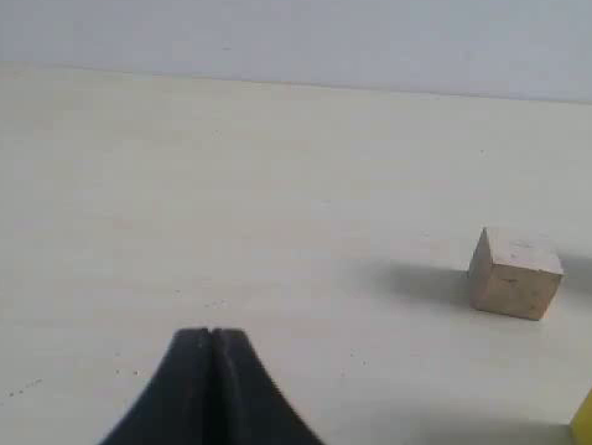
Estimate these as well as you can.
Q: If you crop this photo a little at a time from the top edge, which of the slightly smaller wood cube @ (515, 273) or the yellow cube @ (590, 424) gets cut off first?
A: the slightly smaller wood cube
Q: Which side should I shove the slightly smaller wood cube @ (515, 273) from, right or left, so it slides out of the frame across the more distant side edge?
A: right
